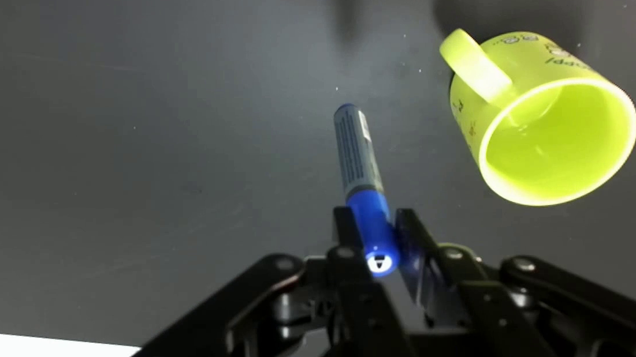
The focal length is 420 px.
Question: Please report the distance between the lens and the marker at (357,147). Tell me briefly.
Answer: The marker at (357,147) appears at a camera distance of 20.6 cm.

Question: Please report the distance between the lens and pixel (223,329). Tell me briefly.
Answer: Pixel (223,329) appears at a camera distance of 9.2 cm.

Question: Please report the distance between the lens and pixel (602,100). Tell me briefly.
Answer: Pixel (602,100) appears at a camera distance of 26.9 cm.

